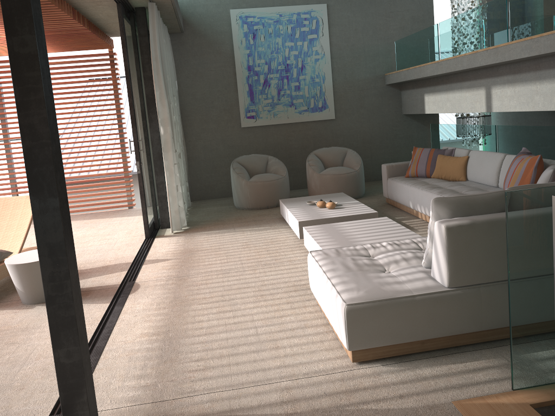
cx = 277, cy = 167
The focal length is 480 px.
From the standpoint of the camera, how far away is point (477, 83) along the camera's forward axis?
6.39 metres

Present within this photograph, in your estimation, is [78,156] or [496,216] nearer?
[496,216]

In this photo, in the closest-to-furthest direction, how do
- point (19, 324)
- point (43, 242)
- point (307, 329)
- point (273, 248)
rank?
point (43, 242), point (307, 329), point (19, 324), point (273, 248)

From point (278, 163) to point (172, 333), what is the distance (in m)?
4.71

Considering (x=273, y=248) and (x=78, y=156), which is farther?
(x=78, y=156)

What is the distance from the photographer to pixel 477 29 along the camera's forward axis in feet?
20.0

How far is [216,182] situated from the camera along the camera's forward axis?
28.3ft

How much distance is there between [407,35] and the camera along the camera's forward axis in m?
8.82

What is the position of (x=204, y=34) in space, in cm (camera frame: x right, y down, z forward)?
(-127, -232, 832)

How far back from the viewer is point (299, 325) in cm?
322

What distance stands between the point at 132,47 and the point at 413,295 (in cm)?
521

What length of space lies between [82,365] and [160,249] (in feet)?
10.9

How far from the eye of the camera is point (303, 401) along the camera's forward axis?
7.82 feet

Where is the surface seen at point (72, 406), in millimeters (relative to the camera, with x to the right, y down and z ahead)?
(-947, 1105, 2217)

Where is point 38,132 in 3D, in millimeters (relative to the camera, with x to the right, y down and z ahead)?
(-1036, -153, 2074)

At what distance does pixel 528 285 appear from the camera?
2273mm

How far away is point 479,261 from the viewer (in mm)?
2669

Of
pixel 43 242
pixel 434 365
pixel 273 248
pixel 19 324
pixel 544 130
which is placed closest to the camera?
pixel 43 242

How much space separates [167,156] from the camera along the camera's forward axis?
6.16 metres

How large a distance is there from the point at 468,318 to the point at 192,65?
22.1ft

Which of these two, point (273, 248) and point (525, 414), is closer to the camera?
point (525, 414)

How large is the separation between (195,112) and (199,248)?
364 centimetres

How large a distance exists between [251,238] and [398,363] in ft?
10.3
